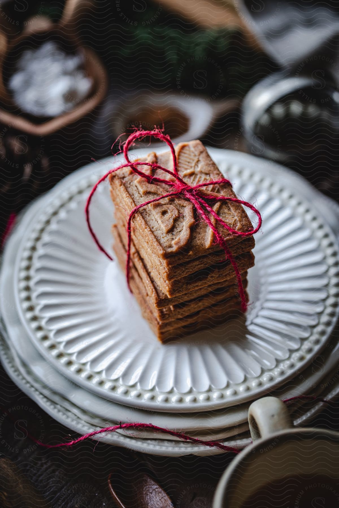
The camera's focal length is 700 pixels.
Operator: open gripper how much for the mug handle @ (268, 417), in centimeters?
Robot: I'd say 2.1 cm.
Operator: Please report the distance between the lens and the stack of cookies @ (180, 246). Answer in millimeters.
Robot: Maybe 383 mm.
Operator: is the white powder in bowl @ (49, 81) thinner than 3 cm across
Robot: no
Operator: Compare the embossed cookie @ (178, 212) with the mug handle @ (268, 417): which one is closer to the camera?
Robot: The mug handle is closer to the camera.
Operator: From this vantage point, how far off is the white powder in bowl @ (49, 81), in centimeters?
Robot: Estimated at 57.5 cm.
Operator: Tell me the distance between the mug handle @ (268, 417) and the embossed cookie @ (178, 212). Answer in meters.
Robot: Roughly 0.126 m in a straight line.
